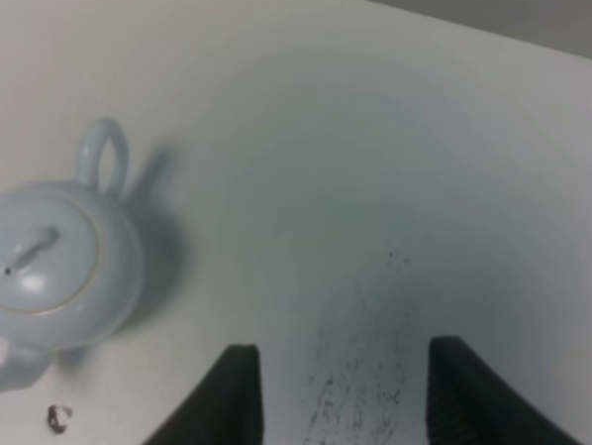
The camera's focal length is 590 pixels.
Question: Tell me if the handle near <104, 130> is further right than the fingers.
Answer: No.

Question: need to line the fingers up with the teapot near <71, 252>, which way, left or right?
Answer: Left.

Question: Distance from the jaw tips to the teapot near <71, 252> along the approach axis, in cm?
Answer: About 10.9 cm.

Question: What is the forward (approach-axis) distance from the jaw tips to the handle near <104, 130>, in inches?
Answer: About 6.7 in.

